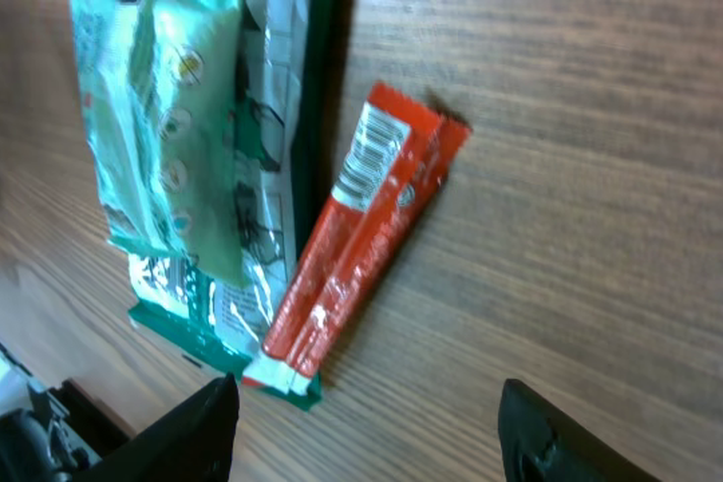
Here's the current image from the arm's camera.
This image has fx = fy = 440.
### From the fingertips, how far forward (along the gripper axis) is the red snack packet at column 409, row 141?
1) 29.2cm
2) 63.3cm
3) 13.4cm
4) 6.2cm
4

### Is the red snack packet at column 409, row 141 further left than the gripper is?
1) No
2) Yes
1

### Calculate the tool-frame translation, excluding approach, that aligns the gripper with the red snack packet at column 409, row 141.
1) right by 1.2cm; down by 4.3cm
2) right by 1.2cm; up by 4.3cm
2

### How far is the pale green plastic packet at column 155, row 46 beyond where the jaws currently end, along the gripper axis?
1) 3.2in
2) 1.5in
1

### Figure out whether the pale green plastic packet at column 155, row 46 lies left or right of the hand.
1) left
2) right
1

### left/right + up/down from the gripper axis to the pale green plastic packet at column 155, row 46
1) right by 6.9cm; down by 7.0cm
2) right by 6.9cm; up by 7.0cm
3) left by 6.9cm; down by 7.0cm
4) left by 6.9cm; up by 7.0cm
4

